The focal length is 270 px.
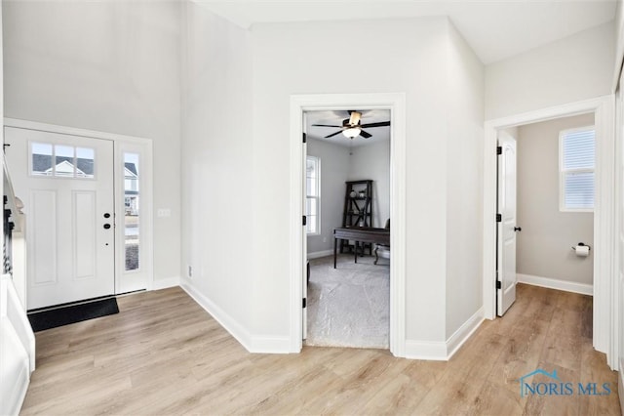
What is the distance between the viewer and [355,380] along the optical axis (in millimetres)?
1825

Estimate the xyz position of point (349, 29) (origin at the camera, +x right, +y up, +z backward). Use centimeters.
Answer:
(29, 139, -209)

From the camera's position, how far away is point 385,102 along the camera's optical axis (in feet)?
6.78

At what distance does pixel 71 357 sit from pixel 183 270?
1.69 metres

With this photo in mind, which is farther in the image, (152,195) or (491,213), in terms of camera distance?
(152,195)

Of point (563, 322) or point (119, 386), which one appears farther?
point (563, 322)

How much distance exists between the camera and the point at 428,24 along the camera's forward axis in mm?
2043

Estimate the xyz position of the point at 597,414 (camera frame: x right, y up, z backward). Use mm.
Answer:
(1636, -1183, -1537)

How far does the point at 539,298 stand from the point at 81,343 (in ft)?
16.1

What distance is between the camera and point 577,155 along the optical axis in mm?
3500

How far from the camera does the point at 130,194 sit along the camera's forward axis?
3545 millimetres

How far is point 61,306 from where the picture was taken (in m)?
3.07

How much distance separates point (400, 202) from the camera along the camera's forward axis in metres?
2.07

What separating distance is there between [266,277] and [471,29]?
264cm

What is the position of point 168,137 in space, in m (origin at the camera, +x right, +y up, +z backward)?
(-2.03, 1.00, -3.78)

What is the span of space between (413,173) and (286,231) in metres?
1.10

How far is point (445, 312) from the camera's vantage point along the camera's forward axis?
6.80ft

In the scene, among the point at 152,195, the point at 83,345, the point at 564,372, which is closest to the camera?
the point at 564,372

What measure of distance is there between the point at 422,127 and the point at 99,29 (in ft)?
13.0

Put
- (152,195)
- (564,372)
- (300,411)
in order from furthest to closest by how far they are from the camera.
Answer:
(152,195) > (564,372) > (300,411)

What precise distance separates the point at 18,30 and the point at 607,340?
6.19 meters

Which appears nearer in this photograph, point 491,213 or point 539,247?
point 491,213

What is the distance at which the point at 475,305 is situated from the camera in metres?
2.59
